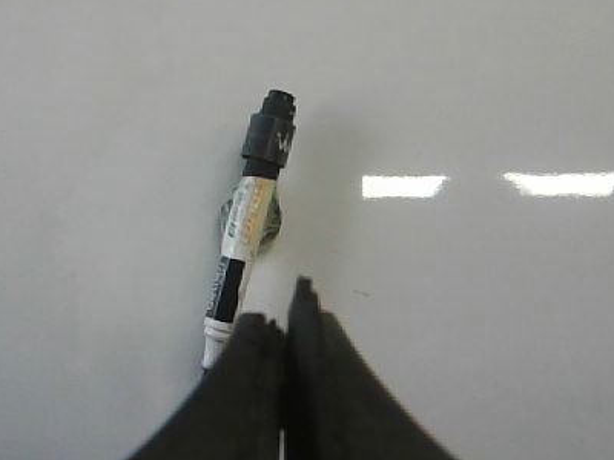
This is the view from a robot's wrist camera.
Q1. In this picture, how far from the camera is the point at (358,97) in metres? Format: JSON
A1. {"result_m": 0.371}

Q2. At what distance from the camera does the point at (378,192) appear in metres? Format: JSON
A2. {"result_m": 0.367}

Q3. How far is the point at (378,192) away from the point at (211,120) in metres? Format: JSON
A3. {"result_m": 0.090}

Q4. Give me the direct distance from the point at (246,95) to the point at (303,433). (in metres) Format: JSON
A4. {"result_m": 0.292}

Q5. How distant is the point at (358,97) from the point at (557,330) in metres? Format: JSON
A5. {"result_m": 0.146}

